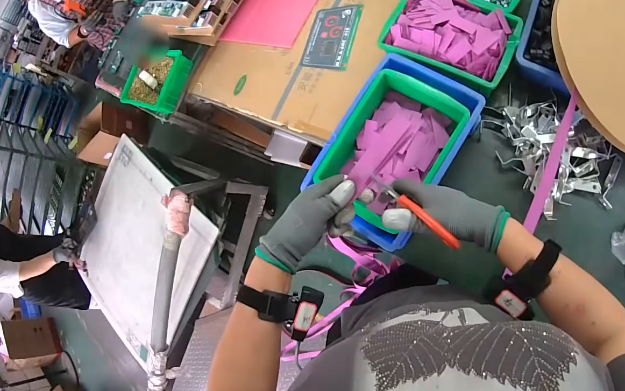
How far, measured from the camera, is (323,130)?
69.7 cm

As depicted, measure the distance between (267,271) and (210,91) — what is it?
25.56 inches

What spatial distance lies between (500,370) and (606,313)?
0.174 m

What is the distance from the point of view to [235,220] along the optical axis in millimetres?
1384

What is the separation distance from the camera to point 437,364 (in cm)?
20.4

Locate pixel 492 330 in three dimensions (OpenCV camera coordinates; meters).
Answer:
(0.139, 0.108, 0.217)

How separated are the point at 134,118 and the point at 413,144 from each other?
180.2 cm

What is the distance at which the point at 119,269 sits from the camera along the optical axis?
37.23 inches

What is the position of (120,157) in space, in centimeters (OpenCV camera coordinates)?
(-67.0, -13.4, 99.3)

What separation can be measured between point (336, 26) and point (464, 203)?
22.66 inches

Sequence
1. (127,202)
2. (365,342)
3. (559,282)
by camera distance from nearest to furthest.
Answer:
(365,342)
(559,282)
(127,202)

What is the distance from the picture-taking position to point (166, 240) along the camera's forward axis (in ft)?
2.136

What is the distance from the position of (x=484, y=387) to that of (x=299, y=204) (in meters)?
0.280

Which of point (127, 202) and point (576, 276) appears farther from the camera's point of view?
point (127, 202)

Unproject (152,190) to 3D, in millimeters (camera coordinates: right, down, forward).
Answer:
(-487, -21, 912)

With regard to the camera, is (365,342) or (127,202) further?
(127,202)

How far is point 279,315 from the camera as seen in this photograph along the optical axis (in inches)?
14.86

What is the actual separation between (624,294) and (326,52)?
0.819 meters

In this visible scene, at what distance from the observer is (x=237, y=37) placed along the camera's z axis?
0.845 metres

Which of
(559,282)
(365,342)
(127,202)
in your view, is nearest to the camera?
(365,342)

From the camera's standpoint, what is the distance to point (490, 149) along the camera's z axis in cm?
53.2

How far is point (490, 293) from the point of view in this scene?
33.7 centimetres
